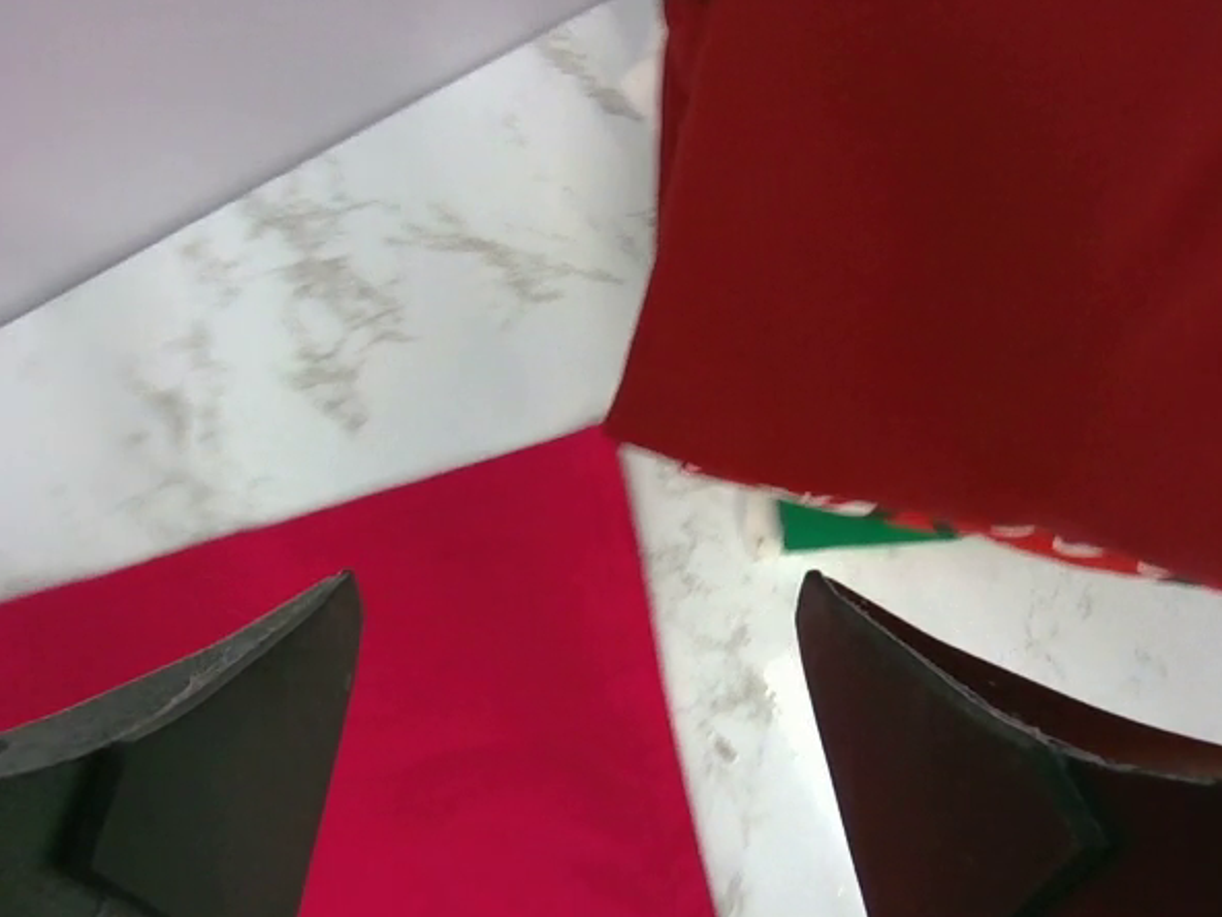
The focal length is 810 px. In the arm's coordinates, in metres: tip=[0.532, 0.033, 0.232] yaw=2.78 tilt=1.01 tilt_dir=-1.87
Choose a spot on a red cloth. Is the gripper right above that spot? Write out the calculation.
Red cloth: at (504, 829)
Going straight down, the gripper lands at: (626, 598)
Gap right in the picture ≈ -0.055 m
Gap up in the picture ≈ -0.102 m
Picture right, in the arm's axes = (cos(yaw), sin(yaw)) = (cos(2.78), sin(2.78)) = (-0.935, 0.354)
Picture up, in the arm's axes = (-sin(yaw), cos(yaw)) = (-0.354, -0.935)
Move = gap right × picture right + gap up × picture up = -0.055 × (-0.935, 0.354) + (-0.102) × (-0.354, -0.935) = (0.088, 0.076) m
Goal = tip + move = (0.532, 0.033) + (0.088, 0.076) = (0.620, 0.109) m
Length of the move = √(0.088² + 0.076²) = 0.116 m
Lined up (within 0.02 m)? 0.116 ≥ 0.02, so no
